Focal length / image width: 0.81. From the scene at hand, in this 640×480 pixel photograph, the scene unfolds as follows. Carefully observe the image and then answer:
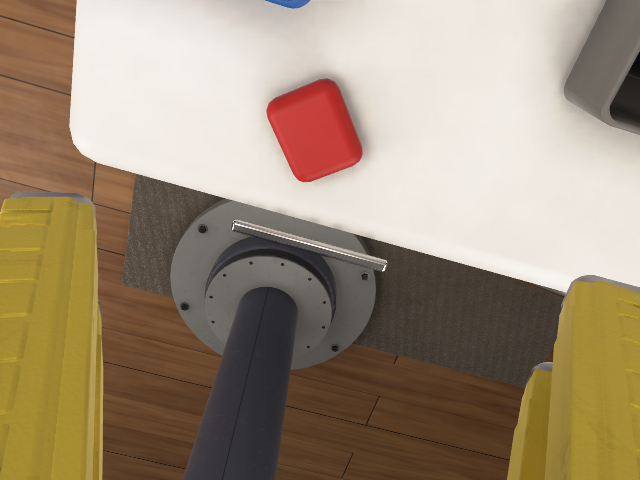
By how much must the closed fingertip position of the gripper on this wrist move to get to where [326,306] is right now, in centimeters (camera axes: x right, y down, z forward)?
(1.4, 14.5, 112.7)

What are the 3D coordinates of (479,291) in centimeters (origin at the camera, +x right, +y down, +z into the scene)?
(42.3, 13.7, 138.8)

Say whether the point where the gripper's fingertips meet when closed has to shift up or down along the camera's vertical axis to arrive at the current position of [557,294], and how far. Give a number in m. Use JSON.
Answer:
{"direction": "down", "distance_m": 0.037}

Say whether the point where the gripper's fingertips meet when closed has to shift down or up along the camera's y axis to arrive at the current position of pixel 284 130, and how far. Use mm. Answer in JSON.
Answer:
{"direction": "up", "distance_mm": 86}

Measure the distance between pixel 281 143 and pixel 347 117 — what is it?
0.045 meters

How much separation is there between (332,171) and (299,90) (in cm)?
5.6

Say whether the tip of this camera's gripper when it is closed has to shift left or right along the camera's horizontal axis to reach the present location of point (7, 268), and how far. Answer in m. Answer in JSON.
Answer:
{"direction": "left", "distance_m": 0.060}

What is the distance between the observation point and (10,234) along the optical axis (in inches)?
4.28

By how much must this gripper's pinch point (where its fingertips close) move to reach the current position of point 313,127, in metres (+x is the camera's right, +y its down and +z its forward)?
(-0.006, -0.088, 0.182)

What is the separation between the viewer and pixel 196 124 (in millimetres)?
351

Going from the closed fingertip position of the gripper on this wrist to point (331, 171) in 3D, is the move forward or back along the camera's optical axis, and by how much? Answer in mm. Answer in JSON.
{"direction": "forward", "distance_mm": 198}

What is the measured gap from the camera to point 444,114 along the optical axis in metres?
0.340

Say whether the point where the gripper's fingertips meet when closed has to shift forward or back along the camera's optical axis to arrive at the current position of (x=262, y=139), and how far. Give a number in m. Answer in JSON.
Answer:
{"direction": "forward", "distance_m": 0.208}

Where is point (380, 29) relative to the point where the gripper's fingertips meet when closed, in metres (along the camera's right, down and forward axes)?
(0.035, -0.145, 0.173)

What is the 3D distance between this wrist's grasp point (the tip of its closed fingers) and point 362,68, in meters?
0.224

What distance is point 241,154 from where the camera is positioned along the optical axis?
14.14 inches

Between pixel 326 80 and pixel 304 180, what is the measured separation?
0.066 meters

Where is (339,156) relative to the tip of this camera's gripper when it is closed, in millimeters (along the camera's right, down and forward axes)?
(11, -71, 190)

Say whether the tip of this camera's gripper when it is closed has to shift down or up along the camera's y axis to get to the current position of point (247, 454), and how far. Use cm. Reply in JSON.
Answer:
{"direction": "down", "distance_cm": 32.4}

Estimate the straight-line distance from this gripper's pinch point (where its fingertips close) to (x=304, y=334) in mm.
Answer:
1190
